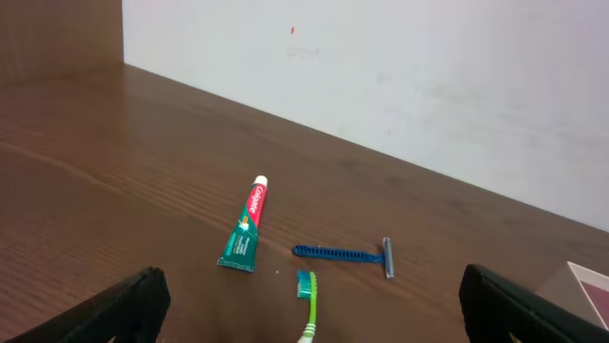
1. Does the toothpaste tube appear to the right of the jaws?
No
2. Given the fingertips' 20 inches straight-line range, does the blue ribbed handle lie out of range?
No
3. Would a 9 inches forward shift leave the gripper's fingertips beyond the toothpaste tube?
Yes
